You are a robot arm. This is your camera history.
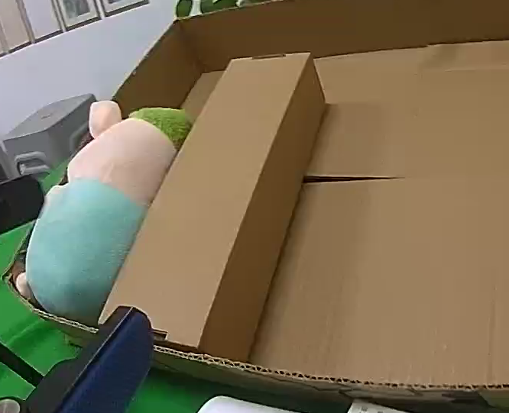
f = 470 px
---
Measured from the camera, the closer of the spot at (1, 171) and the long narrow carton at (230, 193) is the long narrow carton at (230, 193).
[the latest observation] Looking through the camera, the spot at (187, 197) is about 12.5 inches away.
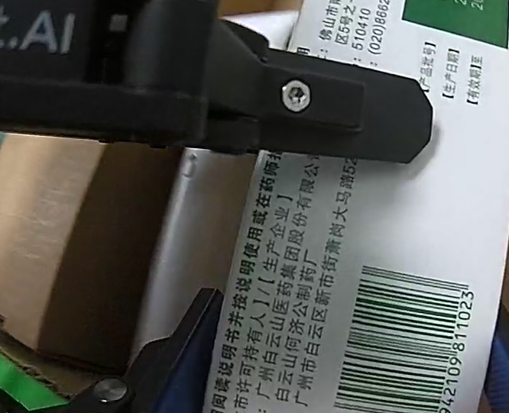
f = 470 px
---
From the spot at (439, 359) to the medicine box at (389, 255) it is 1.1 inches.
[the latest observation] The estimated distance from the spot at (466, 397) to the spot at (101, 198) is 5.5 inches.
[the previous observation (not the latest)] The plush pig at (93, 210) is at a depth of 12.3 inches.
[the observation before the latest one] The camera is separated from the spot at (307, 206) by 13.9 inches.
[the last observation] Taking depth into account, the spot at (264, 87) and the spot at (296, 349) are 2.3 inches apart.
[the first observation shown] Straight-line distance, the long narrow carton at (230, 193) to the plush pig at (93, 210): 3.9 inches.
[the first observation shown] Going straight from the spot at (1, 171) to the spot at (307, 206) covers 93.7 inches.
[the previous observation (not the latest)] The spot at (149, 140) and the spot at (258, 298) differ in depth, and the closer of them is the spot at (258, 298).
